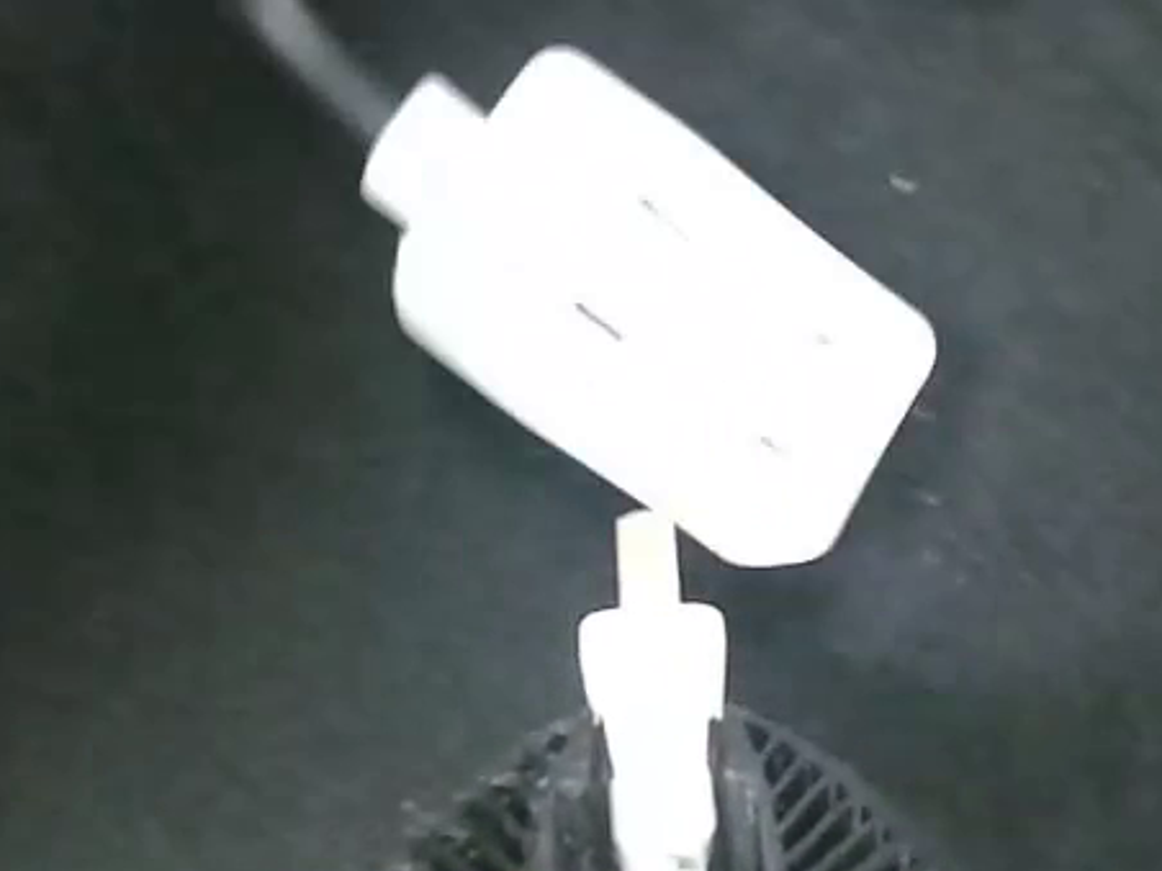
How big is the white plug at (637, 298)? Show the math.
True span ≈ 6.2 cm
Edge pixels: (389, 121), (872, 466)
Span in pixels = √((872 - 389)² + (466 - 121)²) = 594 px
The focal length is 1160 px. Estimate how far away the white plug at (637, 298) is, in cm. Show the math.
Distance from the camera = focal length × true span / span in pixels = 1160 × 6.2 / 594 = 12.1 cm
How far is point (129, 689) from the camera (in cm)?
14.2
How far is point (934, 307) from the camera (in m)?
0.14
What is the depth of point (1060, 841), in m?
0.16
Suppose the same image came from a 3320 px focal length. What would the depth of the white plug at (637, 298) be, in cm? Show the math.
Distance from the camera = focal length × true span / span in pixels = 3320 × 6.2 / 594 = 34.7 cm
